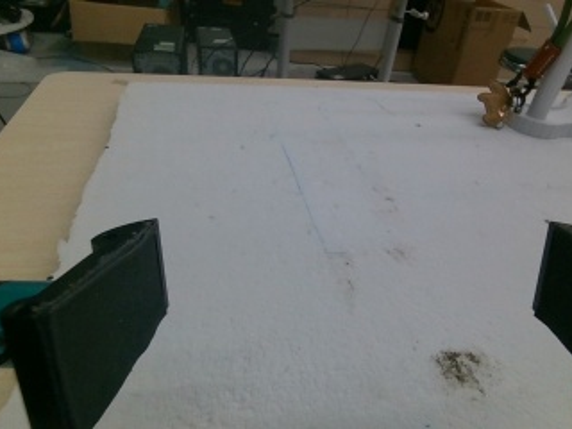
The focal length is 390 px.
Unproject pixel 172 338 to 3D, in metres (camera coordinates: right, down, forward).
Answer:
(-0.049, 0.054, 0.172)

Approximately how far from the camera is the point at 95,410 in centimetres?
6.7

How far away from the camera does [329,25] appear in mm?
2048

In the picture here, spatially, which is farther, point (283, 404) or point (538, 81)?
point (538, 81)

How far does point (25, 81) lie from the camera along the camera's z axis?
193.0 cm

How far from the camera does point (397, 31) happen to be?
1869 mm

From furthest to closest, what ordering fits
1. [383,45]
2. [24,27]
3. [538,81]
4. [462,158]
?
1. [24,27]
2. [383,45]
3. [538,81]
4. [462,158]

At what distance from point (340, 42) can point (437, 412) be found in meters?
2.218

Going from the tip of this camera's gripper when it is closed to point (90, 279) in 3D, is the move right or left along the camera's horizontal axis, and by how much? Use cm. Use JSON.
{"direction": "left", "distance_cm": 4.9}

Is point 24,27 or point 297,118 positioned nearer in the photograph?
point 297,118

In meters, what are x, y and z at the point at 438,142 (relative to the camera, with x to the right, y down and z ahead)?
(0.141, -0.067, 0.349)

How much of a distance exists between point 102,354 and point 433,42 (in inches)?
103.01

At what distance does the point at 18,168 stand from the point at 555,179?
1.387ft

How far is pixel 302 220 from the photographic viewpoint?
0.242 meters

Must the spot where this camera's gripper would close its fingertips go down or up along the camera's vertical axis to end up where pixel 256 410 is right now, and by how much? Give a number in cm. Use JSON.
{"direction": "down", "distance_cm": 6.8}

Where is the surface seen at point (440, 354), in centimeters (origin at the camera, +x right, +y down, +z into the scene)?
(7.1, 6.5, 17.4)

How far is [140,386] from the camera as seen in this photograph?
155 millimetres

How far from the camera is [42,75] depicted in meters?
1.988

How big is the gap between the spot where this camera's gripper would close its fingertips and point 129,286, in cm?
5.9

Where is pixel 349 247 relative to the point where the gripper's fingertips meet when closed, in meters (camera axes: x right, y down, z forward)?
(0.020, 0.012, 0.113)

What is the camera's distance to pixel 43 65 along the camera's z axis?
2103 millimetres

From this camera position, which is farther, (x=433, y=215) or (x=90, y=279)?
(x=433, y=215)

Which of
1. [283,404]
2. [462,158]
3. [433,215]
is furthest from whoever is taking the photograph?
[462,158]

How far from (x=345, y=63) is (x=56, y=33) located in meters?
1.836

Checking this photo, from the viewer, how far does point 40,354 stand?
0.057 m

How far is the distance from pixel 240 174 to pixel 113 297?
0.687ft

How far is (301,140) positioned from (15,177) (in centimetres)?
21.2
